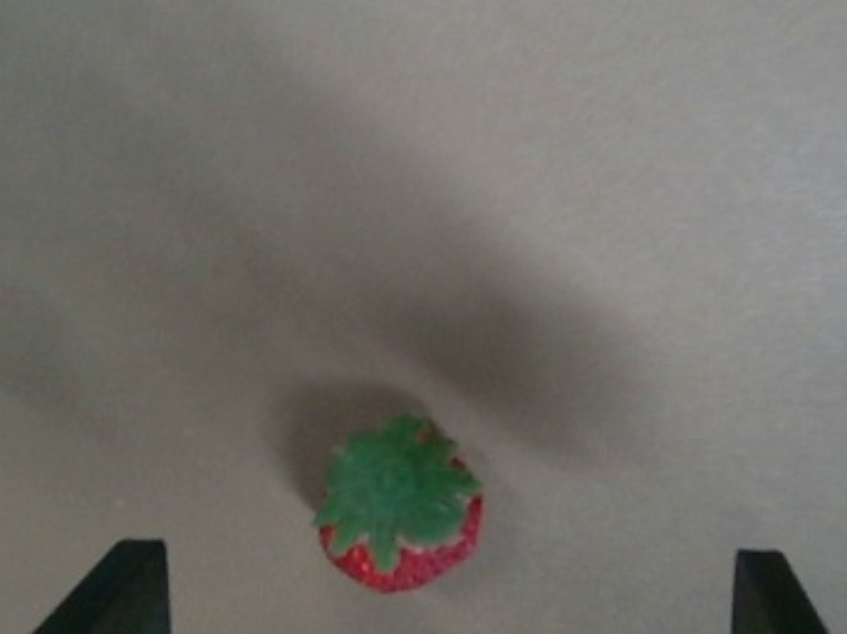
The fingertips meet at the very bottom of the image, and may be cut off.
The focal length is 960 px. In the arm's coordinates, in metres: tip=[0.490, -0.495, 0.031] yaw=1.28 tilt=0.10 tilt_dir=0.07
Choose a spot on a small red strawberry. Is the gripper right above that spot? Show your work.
Small red strawberry: at (397, 521)
Going straight down, the gripper lands at: (455, 547)
Error right in the image ≈ -0.011 m
Error up in the image ≈ 0.006 m
Image right, in the arm's axes = (cos(yaw), sin(yaw)) = (cos(1.28), sin(1.28)) = (0.287, 0.958)
Image up, in the arm's axes = (-sin(yaw), cos(yaw)) = (-0.958, 0.287)
Move = error right × image right + error up × image up = -0.011 × (0.287, 0.958) + 0.006 × (-0.958, 0.287) = (-0.009, -0.009) m
Goal = tip + move = (0.490, -0.495) + (-0.009, -0.009) = (0.481, -0.504) m
Distance to move = √((-0.009)² + (-0.009)²) = 0.013 m
Lined up (within 0.02 m)? 0.013 < 0.02, so yes
